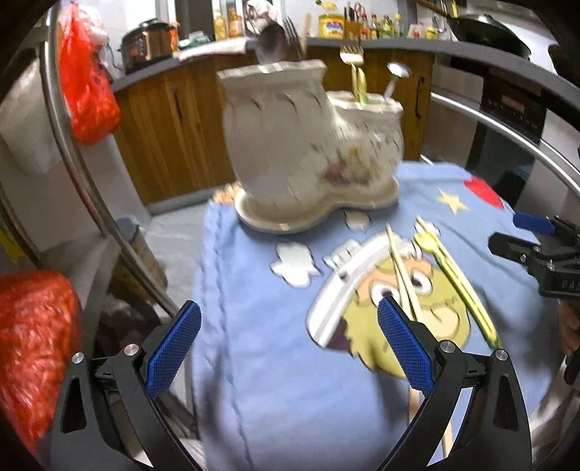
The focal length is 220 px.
Between the spot at pixel <131, 306> and the cream two-pot ceramic utensil holder seen at <308, 145>, the nearer to the camera turns out to be the cream two-pot ceramic utensil holder seen at <308, 145>.
The camera is separated from the spot at pixel <233, 352> by 0.14 metres.
Looking through the camera, the blue cartoon cloth seen at <290, 380> is about 0.12 metres away.
When the spot at pixel <243, 421> and the gold fork seen at <352, 54> are compared by camera distance, the farther is the gold fork seen at <352, 54>.
